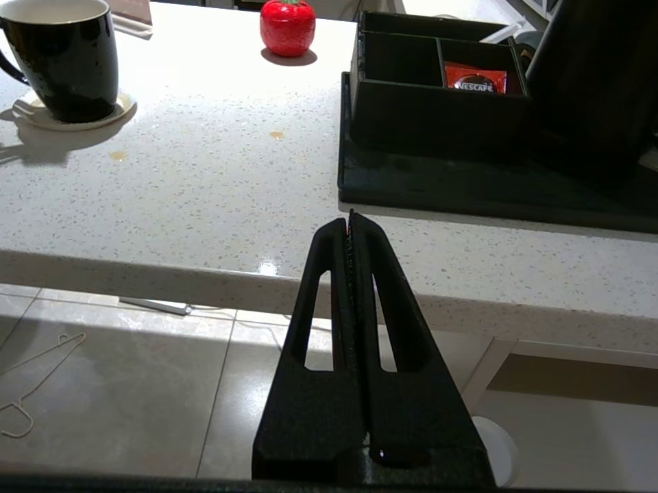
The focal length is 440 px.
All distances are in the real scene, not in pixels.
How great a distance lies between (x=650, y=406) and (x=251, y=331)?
3.677 ft

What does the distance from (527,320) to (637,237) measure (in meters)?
0.14

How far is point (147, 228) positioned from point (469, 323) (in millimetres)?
246

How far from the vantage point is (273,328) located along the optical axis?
129.3 cm

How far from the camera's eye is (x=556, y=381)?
1239mm

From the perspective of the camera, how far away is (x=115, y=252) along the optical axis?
1.004 ft

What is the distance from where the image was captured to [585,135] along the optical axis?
41.2 cm

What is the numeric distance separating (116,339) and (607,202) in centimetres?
122.3

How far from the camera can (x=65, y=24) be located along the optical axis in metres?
0.36

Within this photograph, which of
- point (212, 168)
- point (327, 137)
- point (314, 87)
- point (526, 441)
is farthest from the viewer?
point (526, 441)

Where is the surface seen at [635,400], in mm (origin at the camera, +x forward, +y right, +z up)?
(1222, 839, -425)

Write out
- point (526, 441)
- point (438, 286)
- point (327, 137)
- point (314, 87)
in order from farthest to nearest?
point (526, 441)
point (314, 87)
point (327, 137)
point (438, 286)

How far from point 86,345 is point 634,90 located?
131.1cm

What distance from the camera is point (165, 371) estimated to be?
3.831 ft

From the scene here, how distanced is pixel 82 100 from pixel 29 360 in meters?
1.04

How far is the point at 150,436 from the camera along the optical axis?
1.05 metres

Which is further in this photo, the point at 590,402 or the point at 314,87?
the point at 590,402

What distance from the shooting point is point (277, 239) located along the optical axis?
330 mm

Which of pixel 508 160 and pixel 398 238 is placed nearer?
pixel 398 238

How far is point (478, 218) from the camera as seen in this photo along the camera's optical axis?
37.0 centimetres

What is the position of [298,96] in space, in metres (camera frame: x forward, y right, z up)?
(0.506, -0.036, 0.173)

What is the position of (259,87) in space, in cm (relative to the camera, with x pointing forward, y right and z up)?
(51.5, -8.3, 18.8)

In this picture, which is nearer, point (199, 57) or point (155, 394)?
point (199, 57)
